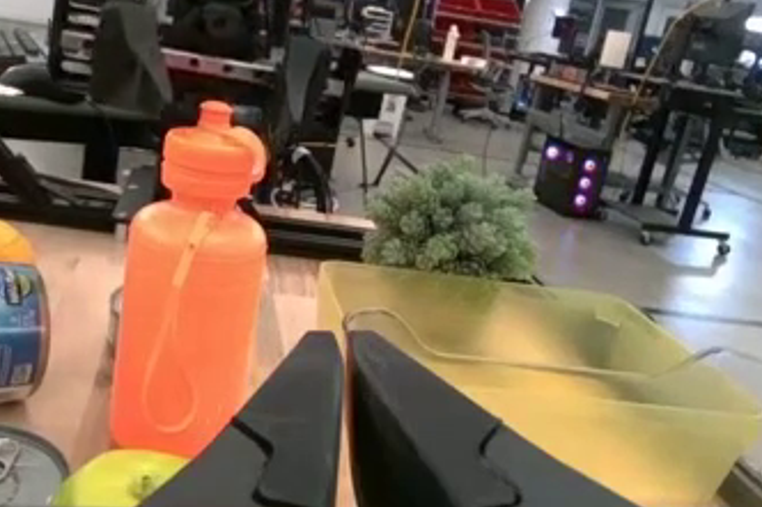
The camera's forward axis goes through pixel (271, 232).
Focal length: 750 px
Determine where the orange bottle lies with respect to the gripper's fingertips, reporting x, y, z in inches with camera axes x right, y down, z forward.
(-1.8, -0.6, 9.0)

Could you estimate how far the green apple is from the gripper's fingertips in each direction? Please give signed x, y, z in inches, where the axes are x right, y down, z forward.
(-2.7, 3.1, 7.5)

